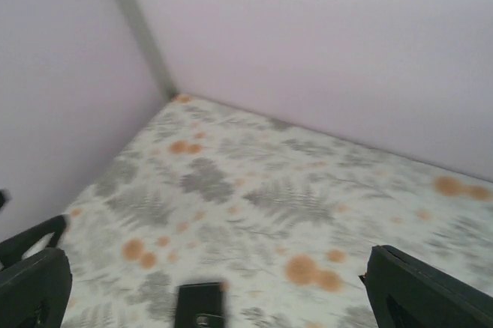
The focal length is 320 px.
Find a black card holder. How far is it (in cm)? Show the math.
Location: (200, 297)
Endpoints: (176, 305), (223, 305)
Apparent size = 223 - 176 = 47 px
Physical size ≈ 7.0 cm
Distance from the camera = focal length × physical size / apparent size = 320 × 7.0 / 47 = 47.7 cm
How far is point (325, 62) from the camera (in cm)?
50.2
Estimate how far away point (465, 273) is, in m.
0.41
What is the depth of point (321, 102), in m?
0.57
